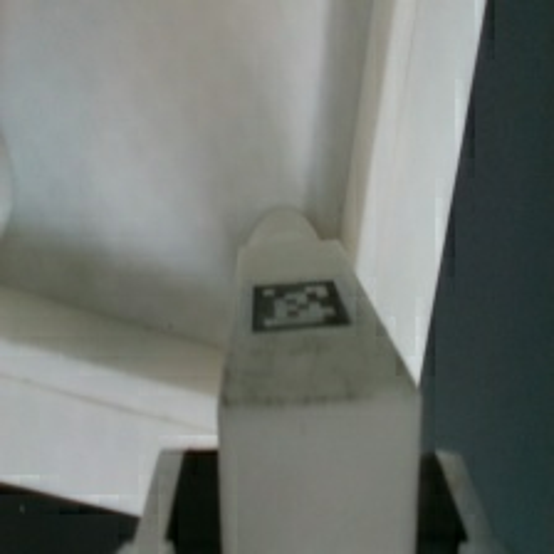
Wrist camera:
front-most of the leg at pixel (307, 372), the panel at pixel (149, 199) ... The leg
measured depth of the point at (367, 520) ... 6.3 cm
the point at (495, 382) camera depth ... 16.3 cm
the point at (490, 404) z-depth ... 16.4 cm
the point at (157, 396) distance from viewpoint ... 12.6 cm
